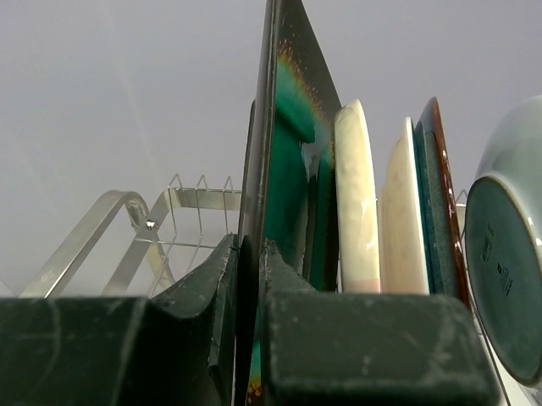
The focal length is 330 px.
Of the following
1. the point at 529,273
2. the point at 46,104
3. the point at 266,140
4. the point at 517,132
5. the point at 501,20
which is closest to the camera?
the point at 266,140

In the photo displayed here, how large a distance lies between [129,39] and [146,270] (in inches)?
9.96

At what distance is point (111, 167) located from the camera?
0.472 metres

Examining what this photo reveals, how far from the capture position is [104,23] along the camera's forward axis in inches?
13.89

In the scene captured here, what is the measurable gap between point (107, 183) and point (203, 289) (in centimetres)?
46.3

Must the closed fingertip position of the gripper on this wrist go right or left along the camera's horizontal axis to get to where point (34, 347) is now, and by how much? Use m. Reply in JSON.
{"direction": "left", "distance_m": 0.017}

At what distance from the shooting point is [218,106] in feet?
1.320

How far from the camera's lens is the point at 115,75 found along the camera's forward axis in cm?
38.9

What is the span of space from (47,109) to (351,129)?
418mm

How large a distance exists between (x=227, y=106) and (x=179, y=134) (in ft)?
0.254

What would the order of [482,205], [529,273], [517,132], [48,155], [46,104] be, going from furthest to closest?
1. [48,155]
2. [46,104]
3. [482,205]
4. [517,132]
5. [529,273]

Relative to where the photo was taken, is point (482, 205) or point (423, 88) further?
point (423, 88)

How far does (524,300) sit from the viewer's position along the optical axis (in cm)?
18.0

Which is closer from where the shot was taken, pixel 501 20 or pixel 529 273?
pixel 529 273

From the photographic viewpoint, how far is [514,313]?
19.4cm

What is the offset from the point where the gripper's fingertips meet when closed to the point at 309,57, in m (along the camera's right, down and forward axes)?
(0.031, -0.103, 0.043)

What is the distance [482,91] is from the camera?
36.0 cm

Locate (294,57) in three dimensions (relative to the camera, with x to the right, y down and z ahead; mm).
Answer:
(15, -77, 171)

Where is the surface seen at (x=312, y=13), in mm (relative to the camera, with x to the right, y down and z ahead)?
(48, -192, 329)

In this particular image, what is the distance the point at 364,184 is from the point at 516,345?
142 millimetres

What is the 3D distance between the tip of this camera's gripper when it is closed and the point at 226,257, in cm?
3.9

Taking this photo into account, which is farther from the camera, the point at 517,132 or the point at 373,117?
the point at 373,117

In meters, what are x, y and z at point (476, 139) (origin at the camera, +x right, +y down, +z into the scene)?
(0.254, -0.080, 0.395)

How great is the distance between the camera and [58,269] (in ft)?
0.788

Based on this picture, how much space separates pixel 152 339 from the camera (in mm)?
39

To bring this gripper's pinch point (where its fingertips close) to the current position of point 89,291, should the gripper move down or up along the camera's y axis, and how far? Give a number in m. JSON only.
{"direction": "down", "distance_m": 0.155}

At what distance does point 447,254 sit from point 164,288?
1.084 feet
